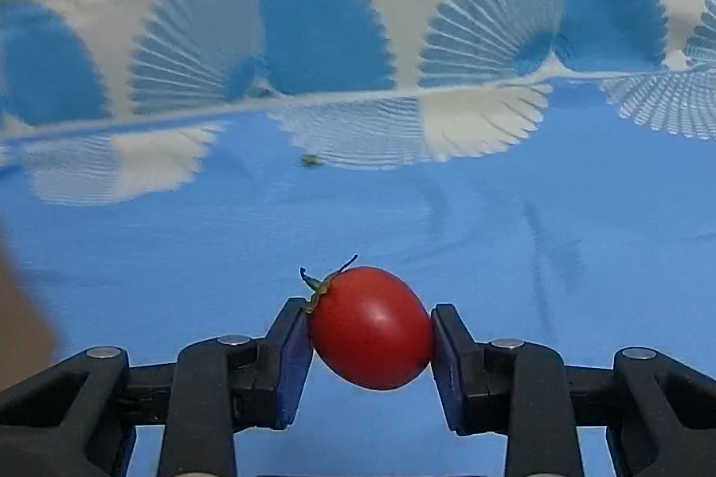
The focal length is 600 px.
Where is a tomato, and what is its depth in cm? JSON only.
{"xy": [371, 328], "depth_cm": 12.8}
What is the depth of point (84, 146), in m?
0.578
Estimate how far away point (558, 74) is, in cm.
58.7
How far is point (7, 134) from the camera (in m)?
0.601
